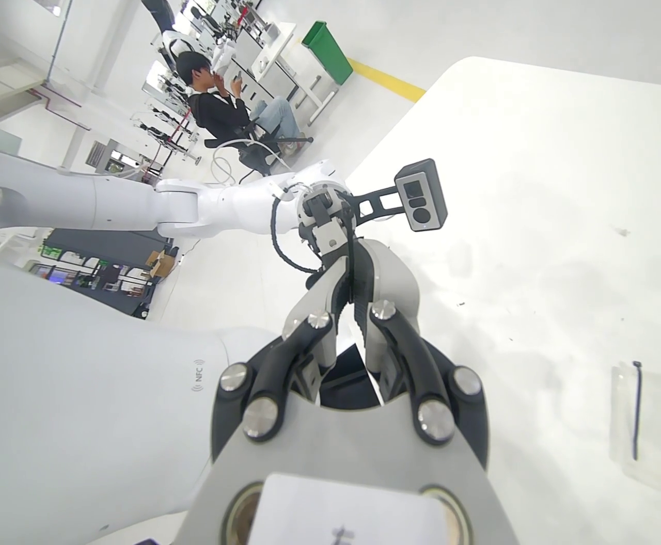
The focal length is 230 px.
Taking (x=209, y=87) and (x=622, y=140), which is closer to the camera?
(x=622, y=140)

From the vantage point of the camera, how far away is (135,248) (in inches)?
143.77

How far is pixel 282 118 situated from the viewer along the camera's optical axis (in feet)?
6.679

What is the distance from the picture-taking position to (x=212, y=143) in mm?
2055

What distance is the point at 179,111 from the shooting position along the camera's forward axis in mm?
4650

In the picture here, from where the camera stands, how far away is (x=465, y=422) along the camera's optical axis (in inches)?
2.40

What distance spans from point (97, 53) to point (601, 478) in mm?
7378

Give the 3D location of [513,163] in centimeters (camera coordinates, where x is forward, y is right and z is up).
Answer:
(39.8, 28.2, 15.8)

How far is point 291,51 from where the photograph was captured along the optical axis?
3.612 m

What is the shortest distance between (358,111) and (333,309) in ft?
7.601

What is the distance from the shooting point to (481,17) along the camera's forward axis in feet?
4.965

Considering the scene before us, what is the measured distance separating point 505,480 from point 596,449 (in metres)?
0.103

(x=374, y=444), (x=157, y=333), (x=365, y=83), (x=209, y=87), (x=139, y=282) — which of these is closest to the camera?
(x=374, y=444)

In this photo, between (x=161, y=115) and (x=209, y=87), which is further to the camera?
(x=161, y=115)

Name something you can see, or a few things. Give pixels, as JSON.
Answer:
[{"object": "thin black zip tie", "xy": [351, 270]}, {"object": "clear plastic bag", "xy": [622, 454]}]

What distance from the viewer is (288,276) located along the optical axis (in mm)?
1864

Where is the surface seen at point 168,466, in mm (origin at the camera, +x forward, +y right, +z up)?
(236, -187, -218)

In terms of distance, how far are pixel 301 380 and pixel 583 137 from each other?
1.662 feet
